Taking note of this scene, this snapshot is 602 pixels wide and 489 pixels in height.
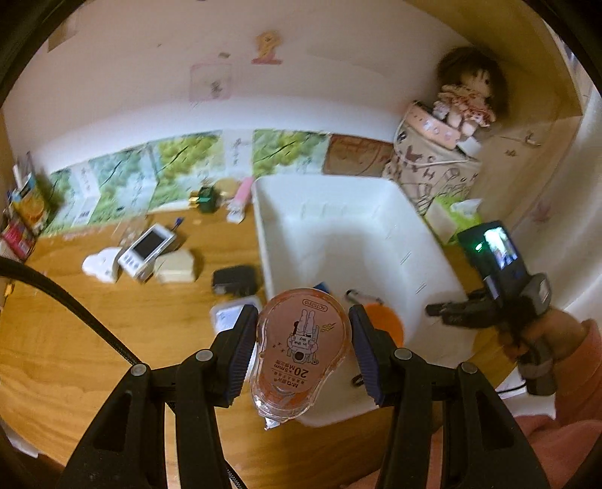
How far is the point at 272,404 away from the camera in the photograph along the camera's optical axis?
0.292ft

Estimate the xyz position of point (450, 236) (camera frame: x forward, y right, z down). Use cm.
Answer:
(40.1, 30.3, -3.1)

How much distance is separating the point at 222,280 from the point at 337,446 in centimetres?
24.8

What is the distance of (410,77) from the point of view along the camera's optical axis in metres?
0.33

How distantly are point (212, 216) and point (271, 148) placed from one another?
180 mm

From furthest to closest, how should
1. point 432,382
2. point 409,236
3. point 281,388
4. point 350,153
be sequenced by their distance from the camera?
point 350,153 > point 409,236 > point 281,388 > point 432,382

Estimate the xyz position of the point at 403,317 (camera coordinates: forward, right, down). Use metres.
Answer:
(0.311, 0.152, 0.098)

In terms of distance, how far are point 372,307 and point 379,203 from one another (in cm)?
21.6

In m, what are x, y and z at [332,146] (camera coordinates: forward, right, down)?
(0.449, 0.066, -0.222)

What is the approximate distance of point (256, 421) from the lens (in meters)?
0.20

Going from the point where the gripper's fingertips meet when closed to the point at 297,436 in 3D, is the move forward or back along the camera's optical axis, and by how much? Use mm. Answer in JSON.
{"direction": "forward", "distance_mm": 65}

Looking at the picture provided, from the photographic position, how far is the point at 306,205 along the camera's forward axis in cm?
37.7

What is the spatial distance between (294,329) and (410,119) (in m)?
0.46

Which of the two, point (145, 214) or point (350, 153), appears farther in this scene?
point (350, 153)

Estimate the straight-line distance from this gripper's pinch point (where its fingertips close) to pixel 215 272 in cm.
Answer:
19.1

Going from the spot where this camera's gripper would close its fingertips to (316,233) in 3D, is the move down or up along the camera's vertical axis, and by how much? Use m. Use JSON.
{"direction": "up", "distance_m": 0.065}

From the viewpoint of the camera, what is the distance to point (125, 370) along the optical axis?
0.20 metres

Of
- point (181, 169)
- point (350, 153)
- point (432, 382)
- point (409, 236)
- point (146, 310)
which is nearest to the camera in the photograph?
point (432, 382)

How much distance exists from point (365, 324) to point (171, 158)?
17.95 inches

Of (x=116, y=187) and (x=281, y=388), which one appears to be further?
(x=116, y=187)

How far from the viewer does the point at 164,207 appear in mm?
368

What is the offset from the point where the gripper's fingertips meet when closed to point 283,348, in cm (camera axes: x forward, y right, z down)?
(-3.1, -0.8, 0.9)

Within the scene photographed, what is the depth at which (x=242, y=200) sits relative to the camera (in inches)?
14.62

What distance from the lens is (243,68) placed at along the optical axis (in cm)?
28.3

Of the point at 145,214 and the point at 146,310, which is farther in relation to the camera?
the point at 145,214

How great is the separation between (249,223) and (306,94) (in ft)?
0.84

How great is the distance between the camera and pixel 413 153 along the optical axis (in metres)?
0.40
